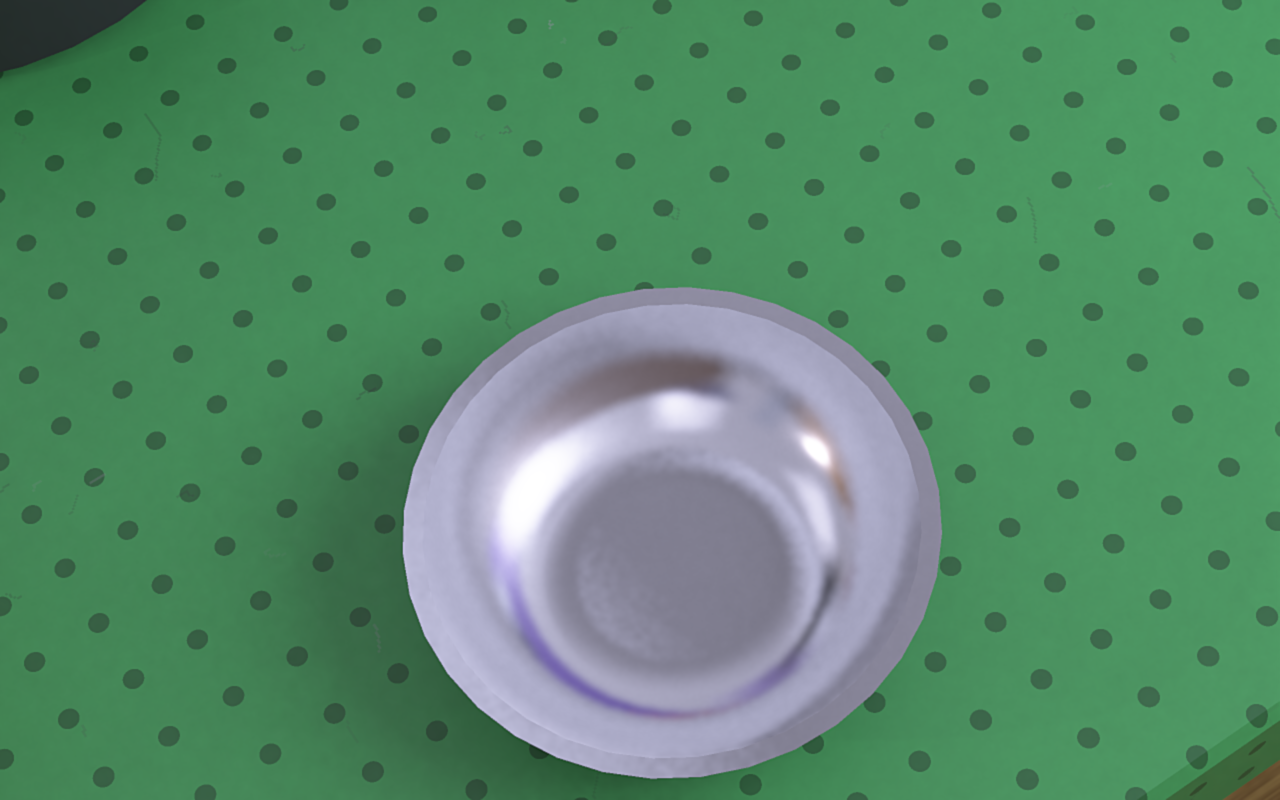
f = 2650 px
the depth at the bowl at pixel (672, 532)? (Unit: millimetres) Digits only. 412
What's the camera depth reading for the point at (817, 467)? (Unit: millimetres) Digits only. 412
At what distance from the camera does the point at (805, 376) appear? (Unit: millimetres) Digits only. 410
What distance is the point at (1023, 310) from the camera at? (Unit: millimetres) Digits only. 431
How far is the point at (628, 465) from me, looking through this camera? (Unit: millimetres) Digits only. 418
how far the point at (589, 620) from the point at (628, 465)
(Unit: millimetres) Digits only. 27
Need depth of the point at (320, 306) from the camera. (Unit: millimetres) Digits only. 439
